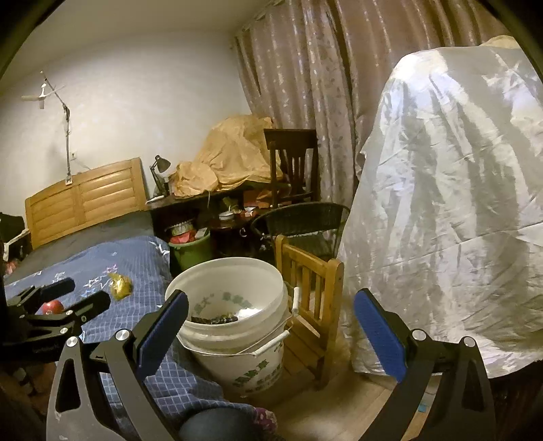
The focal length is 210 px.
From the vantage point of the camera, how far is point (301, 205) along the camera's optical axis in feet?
2.76

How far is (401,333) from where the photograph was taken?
6.6 centimetres

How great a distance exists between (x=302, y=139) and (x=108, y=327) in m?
1.30

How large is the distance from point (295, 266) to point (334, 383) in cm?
47.5

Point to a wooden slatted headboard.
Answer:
(85,200)

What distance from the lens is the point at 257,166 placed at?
1485mm

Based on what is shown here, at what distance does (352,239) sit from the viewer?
1.609 ft

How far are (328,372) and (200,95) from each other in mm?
2518

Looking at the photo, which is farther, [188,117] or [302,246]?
[188,117]

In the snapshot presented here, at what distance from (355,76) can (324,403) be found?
1597 mm

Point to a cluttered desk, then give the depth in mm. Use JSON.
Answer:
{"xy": [190, 200], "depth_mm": 1382}

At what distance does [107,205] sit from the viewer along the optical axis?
1.53 meters

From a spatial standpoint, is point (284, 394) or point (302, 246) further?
point (302, 246)

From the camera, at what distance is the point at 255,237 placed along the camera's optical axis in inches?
60.83

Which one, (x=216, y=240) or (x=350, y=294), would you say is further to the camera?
(x=216, y=240)

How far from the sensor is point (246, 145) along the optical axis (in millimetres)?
1536

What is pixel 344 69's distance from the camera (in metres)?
0.94

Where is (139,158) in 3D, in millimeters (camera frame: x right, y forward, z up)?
(-1305, 1671, 720)

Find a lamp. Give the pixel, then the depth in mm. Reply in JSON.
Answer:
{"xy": [162, 163], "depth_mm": 1542}

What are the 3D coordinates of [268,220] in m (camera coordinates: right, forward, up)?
(-0.009, 0.906, 0.046)
